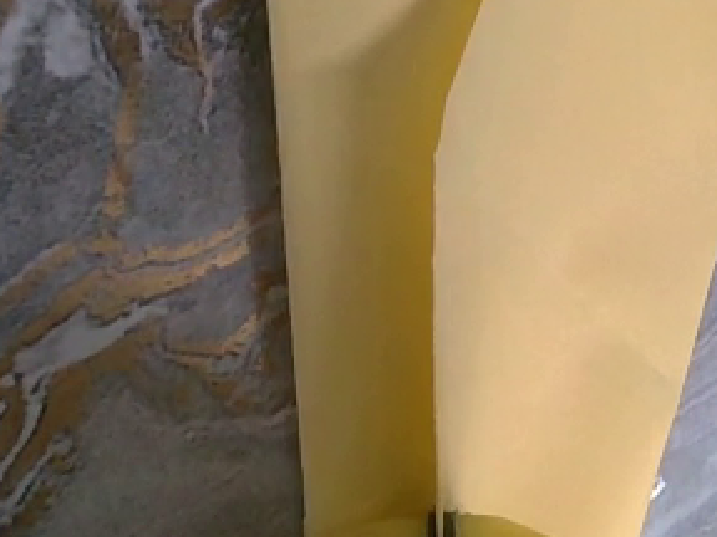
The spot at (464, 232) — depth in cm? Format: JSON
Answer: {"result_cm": 9.1}
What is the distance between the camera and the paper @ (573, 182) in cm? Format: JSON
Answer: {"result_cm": 9.7}
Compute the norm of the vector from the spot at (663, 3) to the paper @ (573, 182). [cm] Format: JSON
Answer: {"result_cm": 2.2}
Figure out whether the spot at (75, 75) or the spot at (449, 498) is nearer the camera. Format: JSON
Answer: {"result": "spot at (75, 75)"}
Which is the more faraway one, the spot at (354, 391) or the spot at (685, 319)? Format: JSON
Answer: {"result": "spot at (685, 319)"}
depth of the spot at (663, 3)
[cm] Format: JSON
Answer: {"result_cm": 9.9}
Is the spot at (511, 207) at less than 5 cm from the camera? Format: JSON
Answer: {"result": false}
